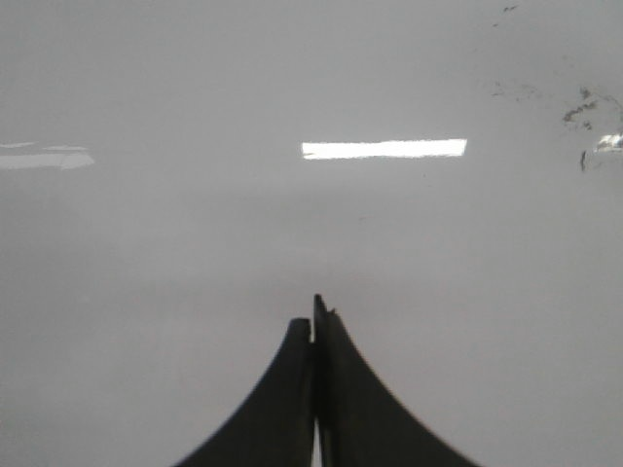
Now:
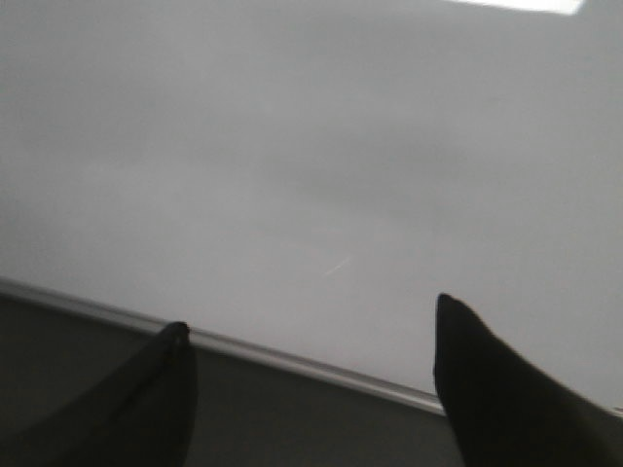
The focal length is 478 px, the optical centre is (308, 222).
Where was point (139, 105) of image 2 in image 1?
[29, 294]
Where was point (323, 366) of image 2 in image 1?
out of view
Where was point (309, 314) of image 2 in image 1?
out of view
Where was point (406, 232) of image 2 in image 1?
hidden
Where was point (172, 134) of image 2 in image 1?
[65, 315]
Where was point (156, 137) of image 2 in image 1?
[48, 321]
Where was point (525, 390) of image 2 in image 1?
on the gripper
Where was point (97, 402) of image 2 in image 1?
on the gripper
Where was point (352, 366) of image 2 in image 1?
out of view
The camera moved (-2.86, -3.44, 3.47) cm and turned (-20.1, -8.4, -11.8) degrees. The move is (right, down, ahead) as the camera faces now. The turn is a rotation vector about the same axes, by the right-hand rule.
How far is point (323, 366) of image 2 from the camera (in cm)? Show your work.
In image 1: out of view, so can't triangulate
Depth by eye: about 46.4 cm
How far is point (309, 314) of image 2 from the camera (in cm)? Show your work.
In image 1: out of view, so can't triangulate
Depth by eye: about 43.8 cm
